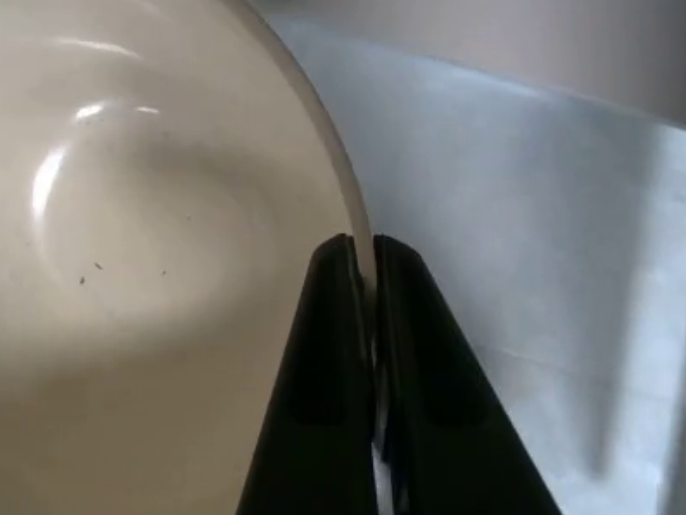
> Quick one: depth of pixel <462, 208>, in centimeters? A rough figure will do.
The depth is 57 cm.
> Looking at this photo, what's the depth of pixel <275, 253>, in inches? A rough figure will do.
6 in from the camera.
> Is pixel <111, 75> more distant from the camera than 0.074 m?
yes
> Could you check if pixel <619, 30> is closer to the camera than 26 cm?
no
